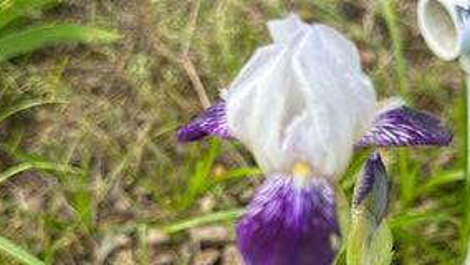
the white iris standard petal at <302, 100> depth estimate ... 434 mm
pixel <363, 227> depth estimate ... 502 mm
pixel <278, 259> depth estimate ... 413 mm
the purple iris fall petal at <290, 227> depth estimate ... 419 mm
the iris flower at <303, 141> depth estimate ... 423 mm
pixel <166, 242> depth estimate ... 865 mm
